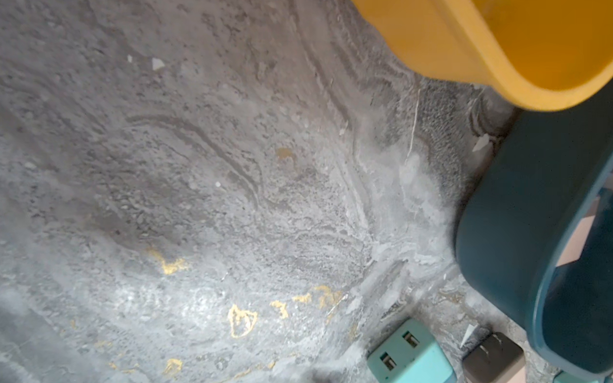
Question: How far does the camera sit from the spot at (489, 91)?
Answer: That's 0.169 m.

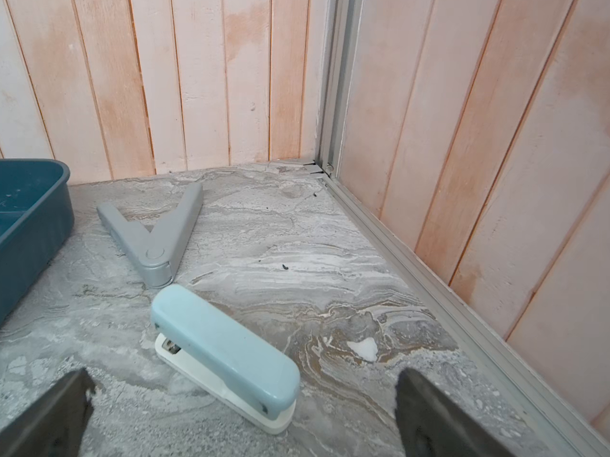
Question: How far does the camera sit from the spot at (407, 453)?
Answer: That's 0.100 m.

